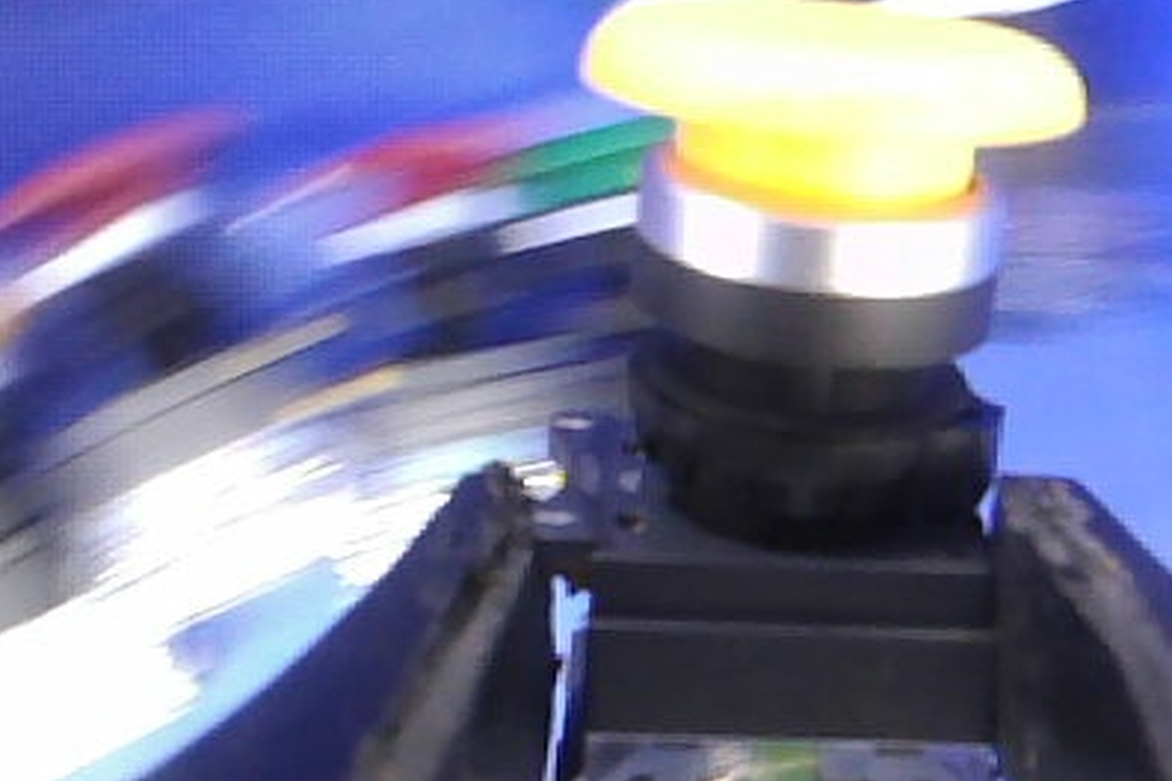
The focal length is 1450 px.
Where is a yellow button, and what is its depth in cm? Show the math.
Position in the image: (812, 105)
Endpoints: (587, 79), (1069, 132)
Size in pixels = √((1069 - 587)² + (132 - 79)²) = 485 px
True size ≈ 4.0 cm
Distance from the camera = focal length × true size / size in pixels = 1450 × 4.0 / 485 = 12.0 cm
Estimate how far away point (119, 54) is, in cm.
25.6
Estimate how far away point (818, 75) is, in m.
0.110
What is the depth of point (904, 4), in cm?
26.2
